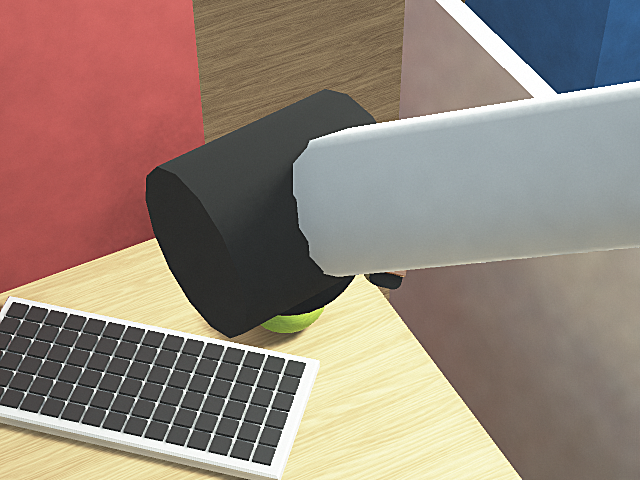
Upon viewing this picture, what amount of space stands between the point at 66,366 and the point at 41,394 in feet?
0.114

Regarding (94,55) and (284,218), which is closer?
(284,218)

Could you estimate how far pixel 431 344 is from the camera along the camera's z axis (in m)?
1.475

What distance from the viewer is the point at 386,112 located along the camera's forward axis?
2.620m

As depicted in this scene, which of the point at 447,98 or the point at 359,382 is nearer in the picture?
the point at 359,382

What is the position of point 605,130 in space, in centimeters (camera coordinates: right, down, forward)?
(8.7, -3.3, 39.0)

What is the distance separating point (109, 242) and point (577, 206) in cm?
132.1

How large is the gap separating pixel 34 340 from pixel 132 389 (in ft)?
0.359

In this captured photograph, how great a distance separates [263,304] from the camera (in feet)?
1.455

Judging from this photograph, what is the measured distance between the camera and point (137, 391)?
1114 millimetres

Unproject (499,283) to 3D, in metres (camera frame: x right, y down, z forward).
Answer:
(0.177, 0.043, 1.262)

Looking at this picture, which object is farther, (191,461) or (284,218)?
(191,461)

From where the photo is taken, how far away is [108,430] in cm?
108.8

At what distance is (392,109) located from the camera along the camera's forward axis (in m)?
2.626

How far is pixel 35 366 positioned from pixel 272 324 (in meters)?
0.213

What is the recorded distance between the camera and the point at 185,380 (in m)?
1.122

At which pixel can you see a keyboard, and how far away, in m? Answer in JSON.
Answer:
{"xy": [151, 389], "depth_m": 1.115}

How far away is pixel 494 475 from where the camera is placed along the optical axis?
1072mm
